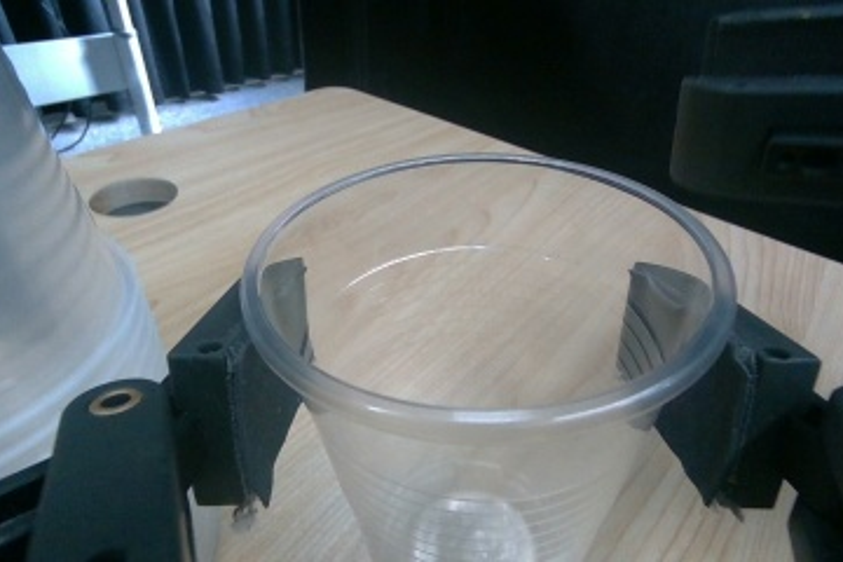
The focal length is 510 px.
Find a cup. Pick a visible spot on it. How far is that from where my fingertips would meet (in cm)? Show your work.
Where the fingertips would meet: pixel (462, 315), depth ≈ 11.4 cm
Cup: pixel (528, 439), depth ≈ 6.2 cm
Forward = object depth − fingertip depth = 6.2 − 11.4 = -5.2 cm
Right of the fingertips ≈ 0.4 cm
Down from the fingertips ≈ 1.2 cm
Total distance = √(forward² + right² + down²) = √((-5.2)² + 0.4² + 1.2²) = 5.4 cm
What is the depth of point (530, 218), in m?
0.124
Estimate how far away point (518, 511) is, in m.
0.075
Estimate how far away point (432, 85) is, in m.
1.427
